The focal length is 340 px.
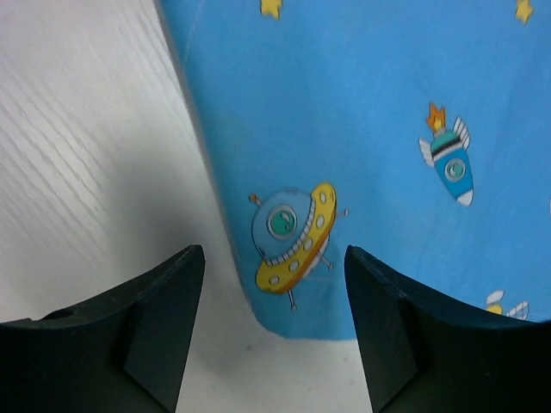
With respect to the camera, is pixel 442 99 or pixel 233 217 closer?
pixel 233 217

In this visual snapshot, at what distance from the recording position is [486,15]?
172 mm

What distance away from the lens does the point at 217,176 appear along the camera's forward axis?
0.487ft

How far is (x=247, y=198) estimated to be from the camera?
15.4cm

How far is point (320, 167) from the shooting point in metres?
0.16

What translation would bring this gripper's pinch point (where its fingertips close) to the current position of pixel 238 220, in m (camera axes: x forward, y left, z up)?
(0.006, 0.016, 0.014)

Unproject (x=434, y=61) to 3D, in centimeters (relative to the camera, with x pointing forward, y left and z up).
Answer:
(16.9, -8.1, 7.2)

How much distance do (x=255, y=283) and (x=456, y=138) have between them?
13.2cm

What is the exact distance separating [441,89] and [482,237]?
3.69 inches

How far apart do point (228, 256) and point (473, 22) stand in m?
0.17

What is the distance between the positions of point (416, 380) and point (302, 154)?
4.19 inches

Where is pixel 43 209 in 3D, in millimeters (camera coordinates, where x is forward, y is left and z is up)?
(131, 89, -2)

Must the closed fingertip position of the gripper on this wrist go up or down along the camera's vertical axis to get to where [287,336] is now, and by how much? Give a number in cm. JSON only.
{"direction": "down", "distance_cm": 4.8}

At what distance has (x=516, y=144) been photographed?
0.20m

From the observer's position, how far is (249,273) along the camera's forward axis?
0.16m

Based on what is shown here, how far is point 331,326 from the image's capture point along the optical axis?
0.18 metres

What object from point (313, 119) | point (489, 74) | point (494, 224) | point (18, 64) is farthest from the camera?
point (494, 224)

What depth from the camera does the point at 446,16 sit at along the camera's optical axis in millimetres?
166

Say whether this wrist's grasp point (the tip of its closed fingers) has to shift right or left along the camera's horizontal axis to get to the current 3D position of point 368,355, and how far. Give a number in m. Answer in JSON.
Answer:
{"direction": "right", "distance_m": 0.031}

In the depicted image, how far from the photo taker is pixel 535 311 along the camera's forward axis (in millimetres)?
233

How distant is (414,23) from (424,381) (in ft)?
0.52

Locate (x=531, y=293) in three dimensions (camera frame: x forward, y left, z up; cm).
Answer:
(22.8, -17.6, -6.0)

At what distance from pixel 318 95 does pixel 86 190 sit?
0.11 meters

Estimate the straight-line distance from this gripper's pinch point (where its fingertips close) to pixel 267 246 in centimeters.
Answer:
1.2

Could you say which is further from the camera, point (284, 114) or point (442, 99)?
point (442, 99)

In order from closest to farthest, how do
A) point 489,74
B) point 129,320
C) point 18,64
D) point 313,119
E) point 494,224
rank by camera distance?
point 129,320, point 18,64, point 313,119, point 489,74, point 494,224
